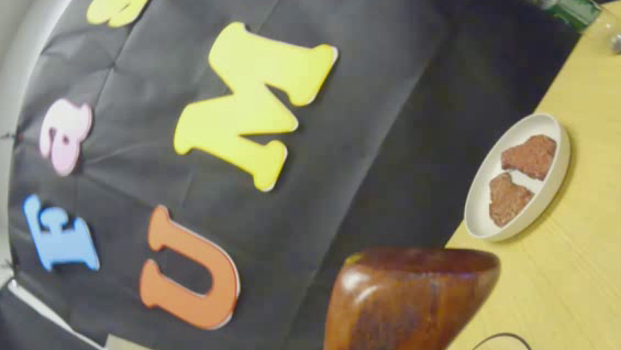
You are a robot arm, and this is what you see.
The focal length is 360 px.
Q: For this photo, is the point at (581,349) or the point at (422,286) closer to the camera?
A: the point at (422,286)
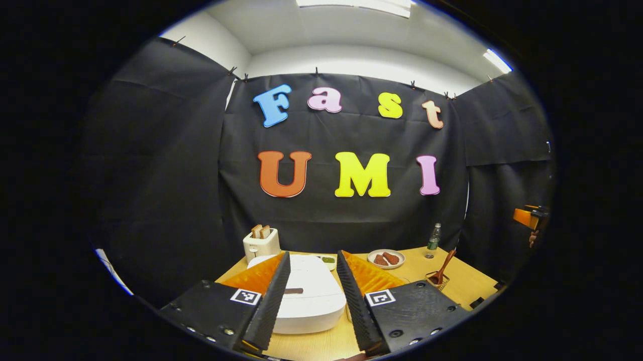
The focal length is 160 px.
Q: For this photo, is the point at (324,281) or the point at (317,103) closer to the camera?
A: the point at (324,281)
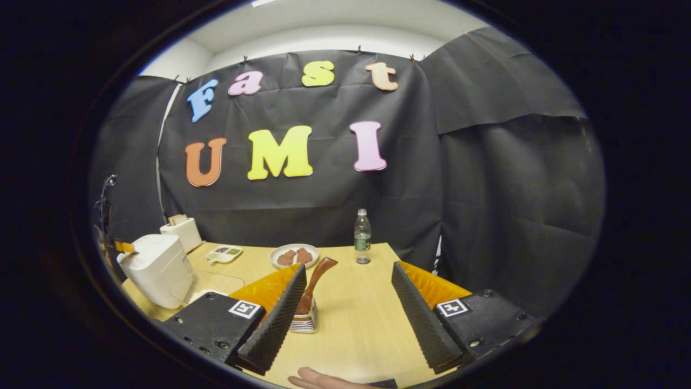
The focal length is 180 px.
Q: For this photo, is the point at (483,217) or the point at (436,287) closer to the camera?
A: the point at (436,287)
